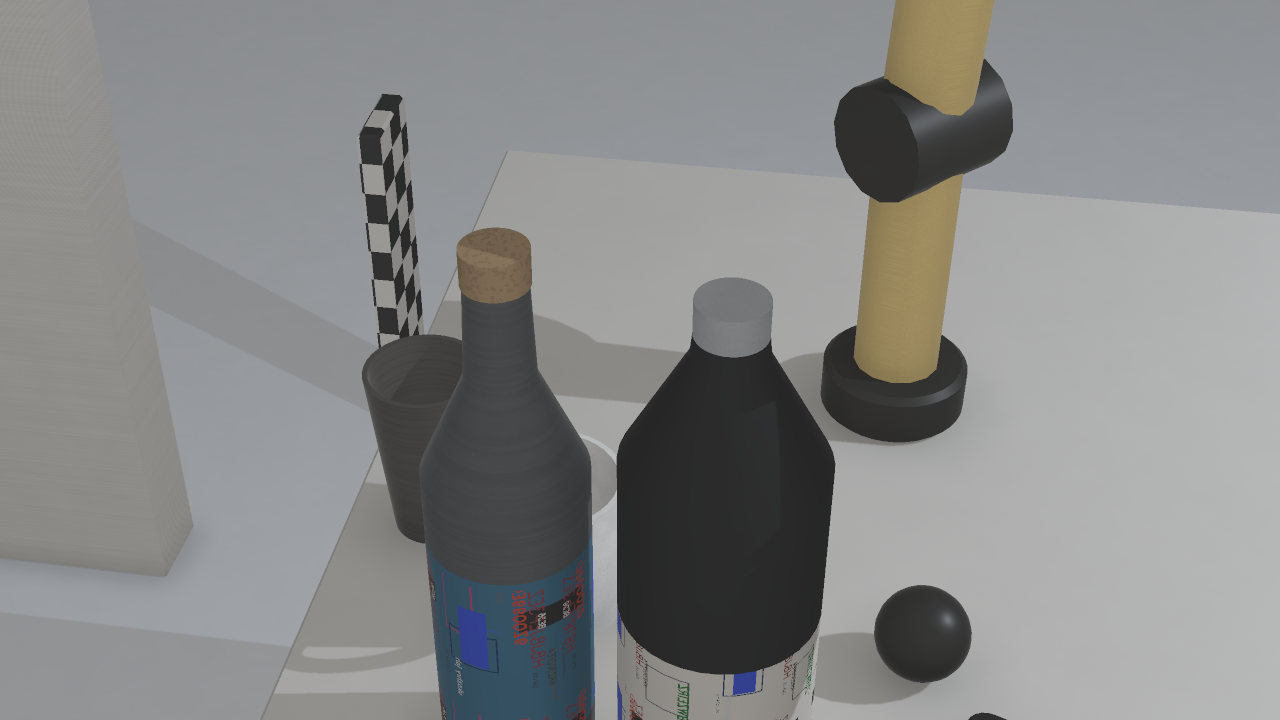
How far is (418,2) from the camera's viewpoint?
3.562 meters

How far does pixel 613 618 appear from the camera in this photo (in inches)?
36.98

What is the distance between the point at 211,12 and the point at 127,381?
1.701m

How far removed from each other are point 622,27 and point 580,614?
110.25 inches

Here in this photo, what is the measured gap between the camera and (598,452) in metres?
0.932

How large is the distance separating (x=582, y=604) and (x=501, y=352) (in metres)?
0.144

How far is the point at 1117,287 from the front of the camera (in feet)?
3.955

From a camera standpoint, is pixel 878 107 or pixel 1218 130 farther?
pixel 1218 130

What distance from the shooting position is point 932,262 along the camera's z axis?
1008mm

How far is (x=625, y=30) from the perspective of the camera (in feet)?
11.359

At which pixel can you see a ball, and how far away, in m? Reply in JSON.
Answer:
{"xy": [922, 633], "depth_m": 0.876}

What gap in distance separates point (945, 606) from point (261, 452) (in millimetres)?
1657

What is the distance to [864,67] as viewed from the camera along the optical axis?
10.952 feet

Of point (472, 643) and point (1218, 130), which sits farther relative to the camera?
point (1218, 130)

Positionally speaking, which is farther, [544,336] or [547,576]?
[544,336]

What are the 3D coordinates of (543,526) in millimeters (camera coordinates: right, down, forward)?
(-41, 71, 736)

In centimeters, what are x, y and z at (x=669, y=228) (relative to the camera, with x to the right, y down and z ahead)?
(2.2, -9.7, 126.4)

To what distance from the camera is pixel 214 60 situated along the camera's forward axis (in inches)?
131.75
